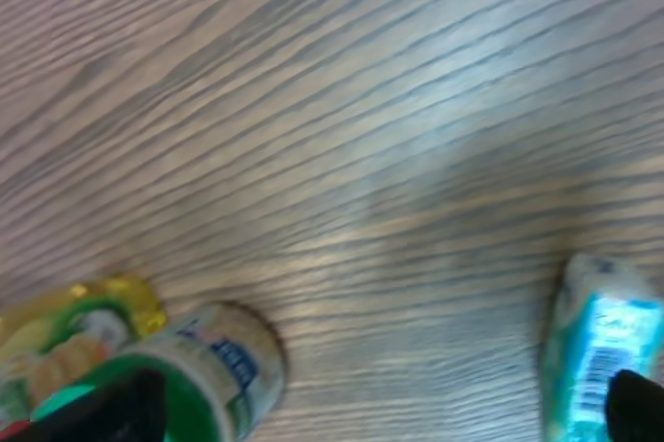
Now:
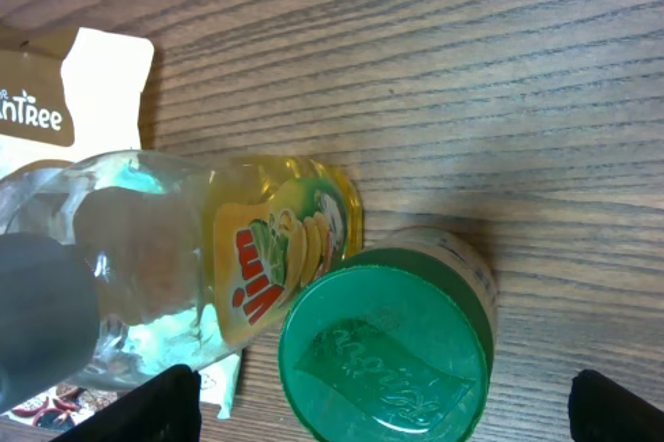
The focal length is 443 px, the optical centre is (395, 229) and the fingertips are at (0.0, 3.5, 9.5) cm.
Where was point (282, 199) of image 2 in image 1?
[15, 345]
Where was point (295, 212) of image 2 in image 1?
[37, 349]
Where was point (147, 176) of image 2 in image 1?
out of view
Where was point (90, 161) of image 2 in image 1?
out of view
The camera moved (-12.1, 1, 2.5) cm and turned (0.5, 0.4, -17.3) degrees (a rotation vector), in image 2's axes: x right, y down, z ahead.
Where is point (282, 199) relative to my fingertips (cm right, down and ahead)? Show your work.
Same point in image 1: (15, 345)
Lens distortion: small
Without the rotation = (15, 345) rotated by (-0.5, -0.4, 17.3) degrees = (-9, 230)
Disparity in x = -9 - 282 = -291 px
Pixels from centre = -9 - 395 = -404 px
Depth = (focal length * move right - pixels from centre * move ahead) / disparity = (443 * (-12.1) - (-404) * 2.5) / (-291) = (-5360.3 - (-1010)) / (-291) = -4350.3 / (-291) = 14.9 cm
Right of the camera = (x - centre x) * depth / focal length = (282 - 395) * 14.9 / 443 = -3.8 cm
Down from the camera = (y - centre y) * depth / focal length = (199 - 229) * 14.9 / 443 = -1.0 cm
From the fingertips = (right, down, depth) - fingertips = (-3.8, -1.0, 14.9) - (0.0, 3.5, 9.5) = (-3.8, -4.5, 5.4) cm
Between the fingers? no
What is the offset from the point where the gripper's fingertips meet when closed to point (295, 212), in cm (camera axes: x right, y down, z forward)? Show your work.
Same point in image 1: (37, 349)
Lens distortion: small
Without the rotation = (37, 349) rotated by (-0.5, -0.4, 17.3) degrees = (11, 241)
Disparity in x = 11 - 295 = -284 px
Pixels from centre = 11 - 395 = -384 px
Depth = (focal length * move right - pixels from centre * move ahead) / disparity = (443 * (-12.1) - (-384) * 2.5) / (-284) = (-5360.3 - (-960)) / (-284) = -4400.3 / (-284) = 15.5 cm
Right of the camera = (x - centre x) * depth / focal length = (295 - 395) * 15.5 / 443 = -3.5 cm
Down from the camera = (y - centre y) * depth / focal length = (212 - 229) * 15.5 / 443 = -0.6 cm
From the fingertips = (right, down, depth) - fingertips = (-3.5, -0.6, 15.5) - (0.0, 3.5, 9.5) = (-3.5, -4.1, 6.0) cm
Between the fingers? no
